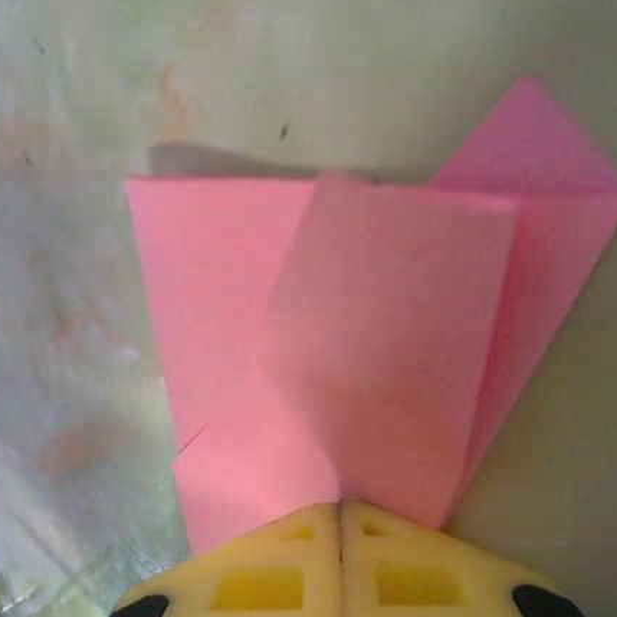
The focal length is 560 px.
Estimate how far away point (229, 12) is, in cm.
8.0
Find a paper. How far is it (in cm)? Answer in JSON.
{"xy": [355, 330], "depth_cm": 7.8}
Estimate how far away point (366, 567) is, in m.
0.069
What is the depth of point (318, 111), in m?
0.074
